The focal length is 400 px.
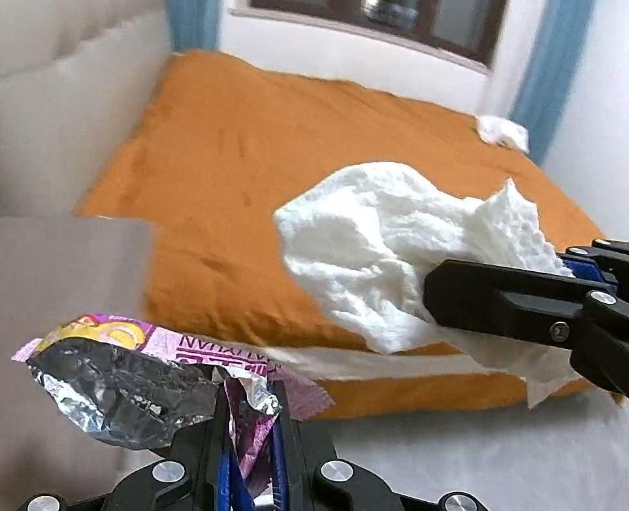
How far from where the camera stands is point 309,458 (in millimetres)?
84

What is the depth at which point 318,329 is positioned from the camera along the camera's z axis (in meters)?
0.745

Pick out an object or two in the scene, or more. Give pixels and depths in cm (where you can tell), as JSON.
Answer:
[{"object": "purple foil wrapper", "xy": [128, 378], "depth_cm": 11.8}, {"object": "orange bed", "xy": [310, 176]}]

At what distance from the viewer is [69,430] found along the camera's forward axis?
0.606ft

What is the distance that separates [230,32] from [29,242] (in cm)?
211.5

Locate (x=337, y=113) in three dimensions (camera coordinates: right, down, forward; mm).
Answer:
(109, -588, 1604)

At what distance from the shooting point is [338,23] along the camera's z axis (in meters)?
2.089

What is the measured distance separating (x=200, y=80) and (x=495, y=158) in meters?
1.346

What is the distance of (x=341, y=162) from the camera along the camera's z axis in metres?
1.215

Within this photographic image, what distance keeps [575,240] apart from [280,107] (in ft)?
4.024

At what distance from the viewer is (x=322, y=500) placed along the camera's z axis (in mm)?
72

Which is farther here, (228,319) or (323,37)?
(323,37)

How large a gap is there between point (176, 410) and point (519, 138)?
2265 millimetres

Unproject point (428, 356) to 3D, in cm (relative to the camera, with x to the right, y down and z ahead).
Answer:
(25.3, 21.2, 83.6)

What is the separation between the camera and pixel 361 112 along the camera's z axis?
5.639 ft

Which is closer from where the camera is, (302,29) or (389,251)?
(389,251)

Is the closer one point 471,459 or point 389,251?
point 389,251

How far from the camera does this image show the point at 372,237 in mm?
116
